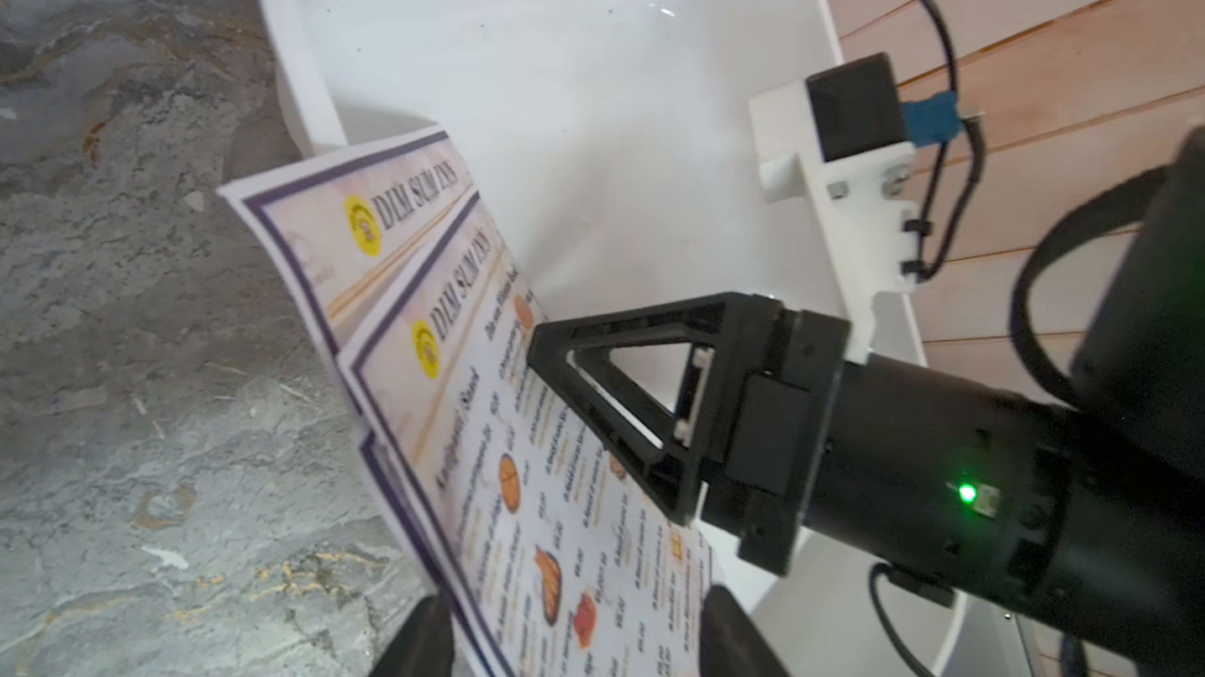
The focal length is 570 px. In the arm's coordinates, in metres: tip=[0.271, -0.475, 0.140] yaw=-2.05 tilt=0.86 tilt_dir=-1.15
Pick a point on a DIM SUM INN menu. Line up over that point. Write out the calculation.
DIM SUM INN menu: pixel (569, 580)
Where the gripper would land: (481, 563)
Gap right in the image ~ 0.039 m
Gap up in the image ~ -0.015 m
Image right, in the arm's axes = (cos(yaw), sin(yaw)) = (cos(-2.05), sin(-2.05)) = (-0.461, -0.887)
Image up, in the arm's axes = (-sin(yaw), cos(yaw)) = (0.887, -0.461)
Move = gap right * image right + gap up * image up = 0.039 * (-0.461, -0.887) + (-0.015) * (0.887, -0.461) = (-0.031, -0.028) m
Goal = tip + move = (0.271, -0.475) + (-0.031, -0.028) = (0.240, -0.503) m
Distance to move = sqrt((-0.031)**2 + (-0.028)**2) = 0.042 m
Lined up to begin with (within 0.02 m)? 0.042 >= 0.02, so no
